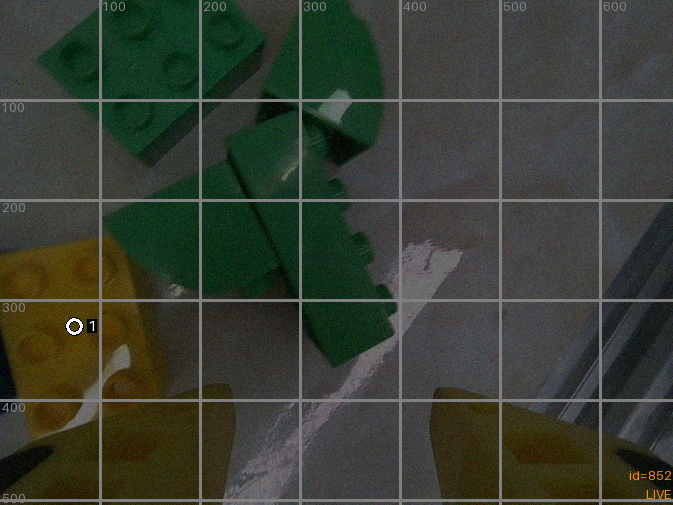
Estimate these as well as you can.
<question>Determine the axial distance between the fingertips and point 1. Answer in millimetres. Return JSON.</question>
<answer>{"estimate_mm": 14}</answer>
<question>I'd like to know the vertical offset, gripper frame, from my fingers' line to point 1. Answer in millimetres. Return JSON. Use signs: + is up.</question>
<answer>{"up_mm": 11}</answer>
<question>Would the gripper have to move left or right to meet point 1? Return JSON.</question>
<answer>{"estimate": "left"}</answer>
